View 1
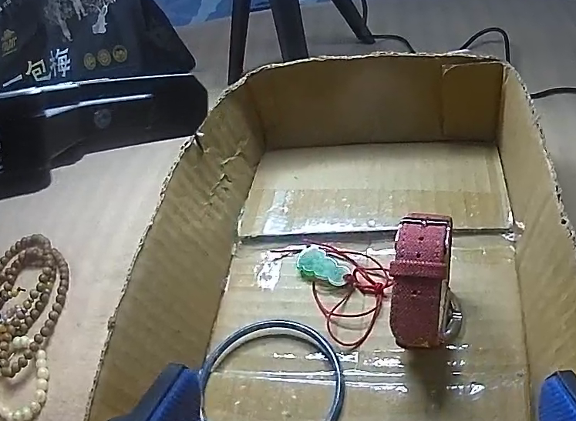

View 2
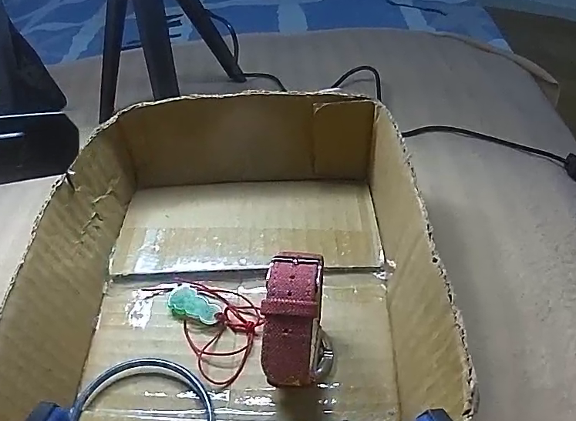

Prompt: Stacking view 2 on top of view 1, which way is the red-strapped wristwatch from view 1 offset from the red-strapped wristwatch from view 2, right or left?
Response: right

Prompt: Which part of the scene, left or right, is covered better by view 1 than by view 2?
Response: left

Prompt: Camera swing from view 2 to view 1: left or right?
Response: left

